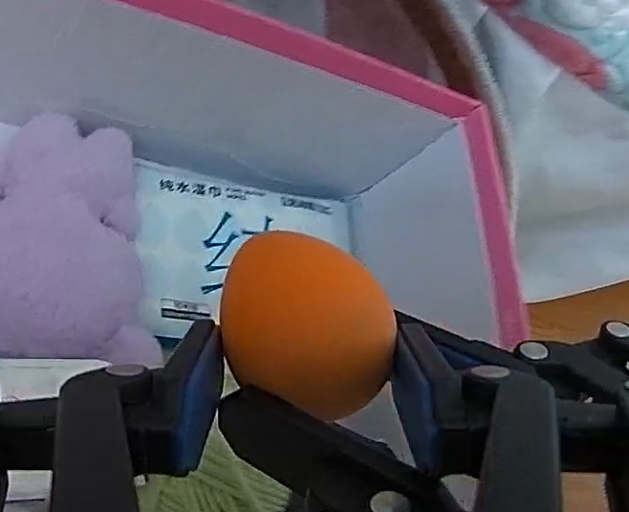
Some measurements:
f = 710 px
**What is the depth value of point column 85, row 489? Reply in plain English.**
Close to 7.2cm.

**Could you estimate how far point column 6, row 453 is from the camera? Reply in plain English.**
About 9.1cm.

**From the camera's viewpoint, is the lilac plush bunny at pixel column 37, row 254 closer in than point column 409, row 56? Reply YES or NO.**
YES

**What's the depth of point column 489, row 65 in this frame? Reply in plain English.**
Depth: 29.6cm.

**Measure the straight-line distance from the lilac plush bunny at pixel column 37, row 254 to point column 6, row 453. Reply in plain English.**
Best guess: 15.4cm.

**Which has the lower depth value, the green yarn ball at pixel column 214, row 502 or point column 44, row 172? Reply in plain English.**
The green yarn ball at pixel column 214, row 502 is closer to the camera.

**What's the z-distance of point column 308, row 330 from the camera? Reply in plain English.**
Looks like 14.6cm.

